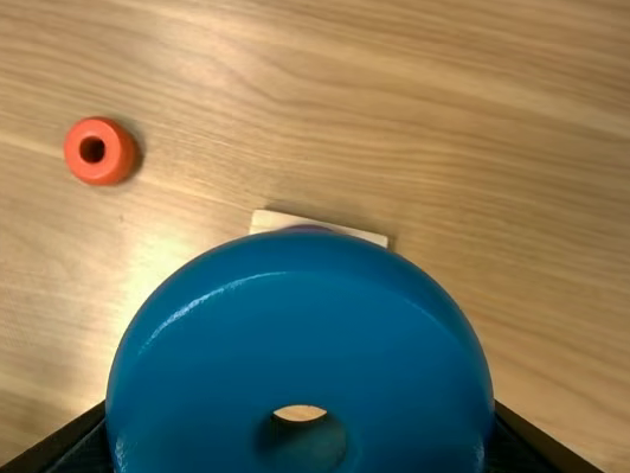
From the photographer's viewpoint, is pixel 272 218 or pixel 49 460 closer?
pixel 49 460

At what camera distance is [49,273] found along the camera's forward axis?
305mm

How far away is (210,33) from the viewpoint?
0.980ft

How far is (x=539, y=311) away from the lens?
29.7 centimetres

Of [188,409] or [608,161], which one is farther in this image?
[608,161]

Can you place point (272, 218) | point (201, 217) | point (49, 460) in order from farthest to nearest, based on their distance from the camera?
point (201, 217), point (272, 218), point (49, 460)

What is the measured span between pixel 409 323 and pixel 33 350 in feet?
1.063

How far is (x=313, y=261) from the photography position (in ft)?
0.218

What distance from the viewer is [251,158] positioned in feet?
0.984

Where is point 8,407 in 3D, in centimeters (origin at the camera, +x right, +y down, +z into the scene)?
(-21.4, 11.9, 30.7)

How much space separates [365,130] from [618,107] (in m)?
0.158

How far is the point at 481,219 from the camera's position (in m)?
0.297

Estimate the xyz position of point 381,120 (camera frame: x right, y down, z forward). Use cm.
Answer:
(4.2, -7.4, 29.7)

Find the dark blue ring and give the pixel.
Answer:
[308, 325]

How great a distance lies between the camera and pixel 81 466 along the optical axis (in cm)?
6.2

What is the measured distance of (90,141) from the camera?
0.942 ft

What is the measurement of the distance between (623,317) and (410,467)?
0.942 ft
